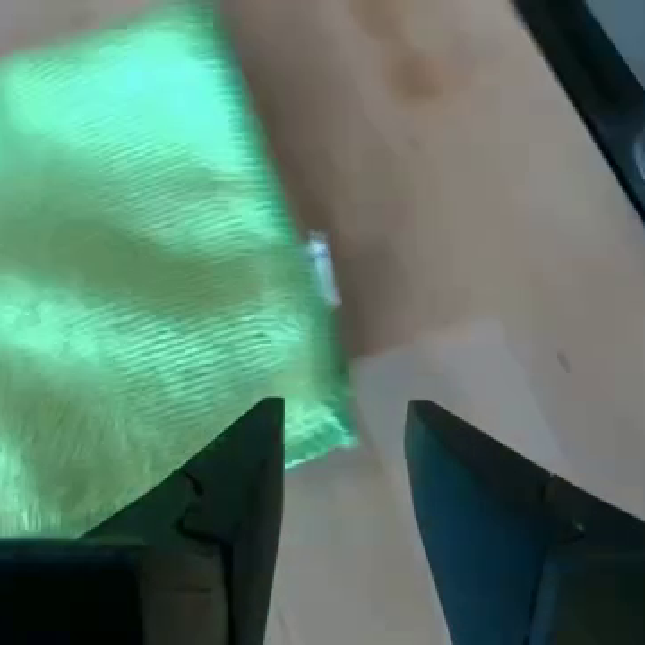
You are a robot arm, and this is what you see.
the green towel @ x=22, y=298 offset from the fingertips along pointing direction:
55 mm
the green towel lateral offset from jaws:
Left by 88 mm
